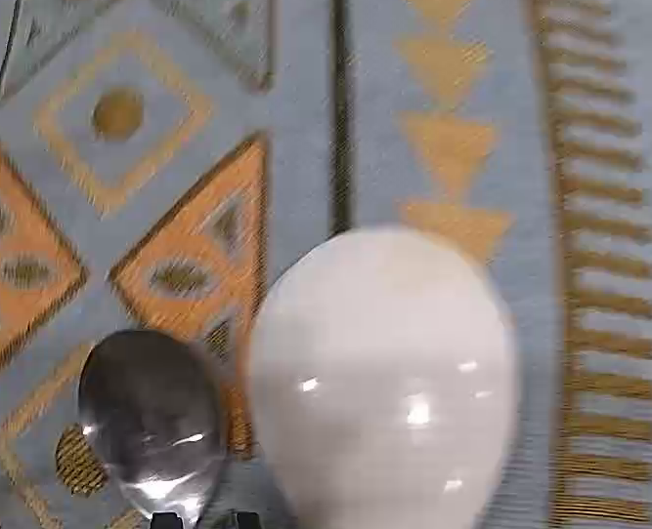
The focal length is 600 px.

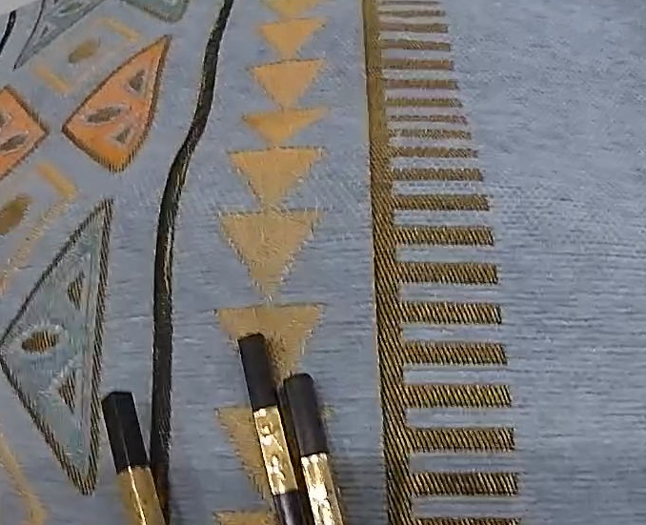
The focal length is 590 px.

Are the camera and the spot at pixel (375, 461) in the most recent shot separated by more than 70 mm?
Yes.
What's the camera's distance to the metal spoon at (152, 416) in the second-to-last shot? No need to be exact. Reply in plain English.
It's about 143 mm away.
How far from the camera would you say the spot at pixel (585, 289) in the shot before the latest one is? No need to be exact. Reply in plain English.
I'd estimate 158 mm.
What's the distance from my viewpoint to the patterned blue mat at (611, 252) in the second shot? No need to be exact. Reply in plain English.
148 mm or so.
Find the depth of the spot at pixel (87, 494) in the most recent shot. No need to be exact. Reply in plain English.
Looks like 139 mm.
